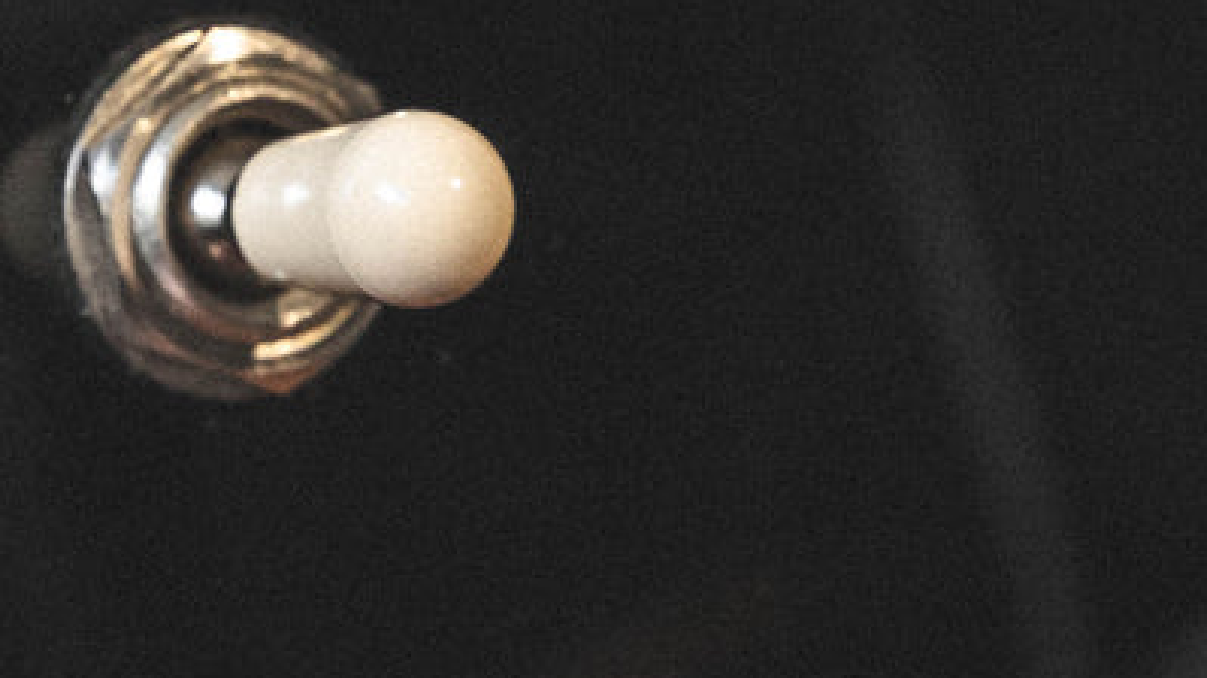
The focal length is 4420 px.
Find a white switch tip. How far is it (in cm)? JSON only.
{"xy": [379, 207], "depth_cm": 19.4}
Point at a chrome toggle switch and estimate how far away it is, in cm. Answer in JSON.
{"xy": [264, 207], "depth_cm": 20.1}
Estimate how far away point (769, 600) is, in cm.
22.2
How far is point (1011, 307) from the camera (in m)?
0.229
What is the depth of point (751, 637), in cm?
22.1
